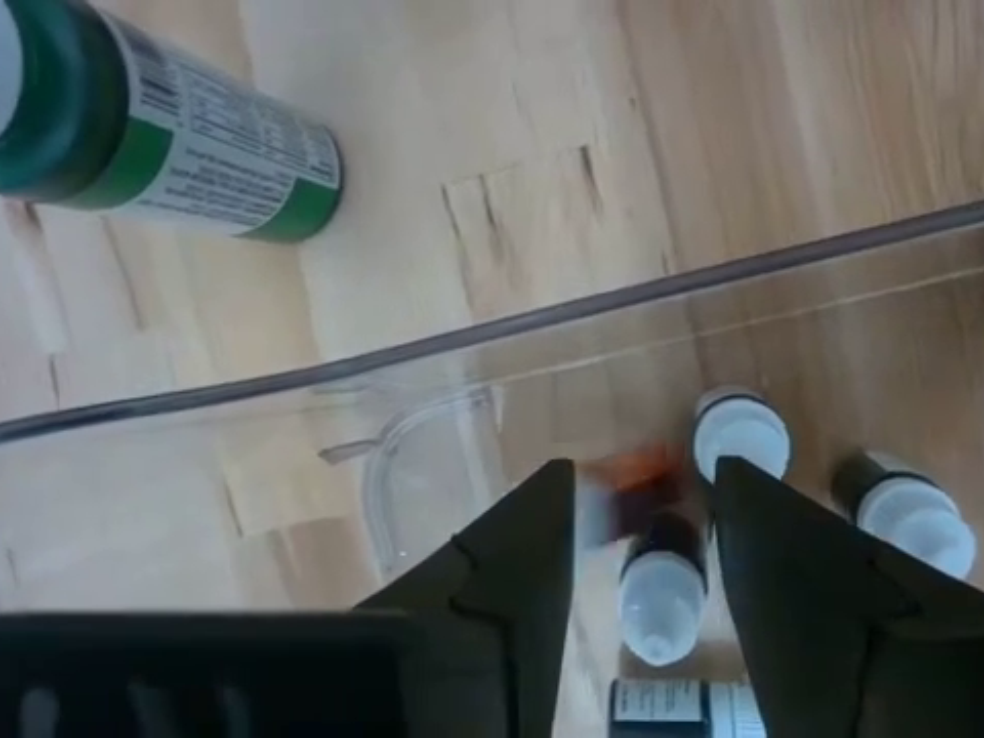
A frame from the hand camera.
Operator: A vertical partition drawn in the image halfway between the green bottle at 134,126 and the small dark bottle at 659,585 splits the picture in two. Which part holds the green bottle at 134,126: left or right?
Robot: left
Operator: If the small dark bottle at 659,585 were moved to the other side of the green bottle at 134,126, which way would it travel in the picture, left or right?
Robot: left
